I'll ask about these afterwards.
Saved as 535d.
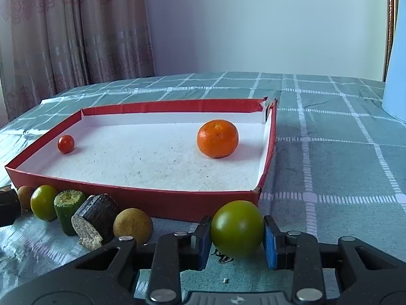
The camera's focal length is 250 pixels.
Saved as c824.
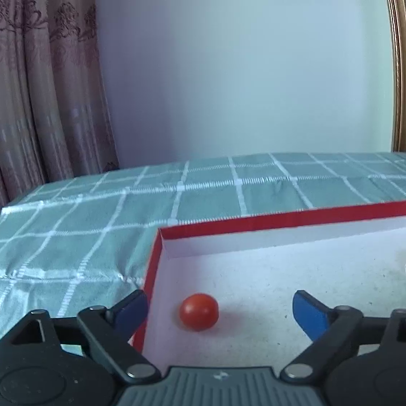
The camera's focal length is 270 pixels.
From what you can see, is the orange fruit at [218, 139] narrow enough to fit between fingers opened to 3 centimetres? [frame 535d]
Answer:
no
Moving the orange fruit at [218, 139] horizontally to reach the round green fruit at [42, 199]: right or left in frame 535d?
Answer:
left
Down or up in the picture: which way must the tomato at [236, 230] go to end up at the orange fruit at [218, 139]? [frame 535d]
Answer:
up
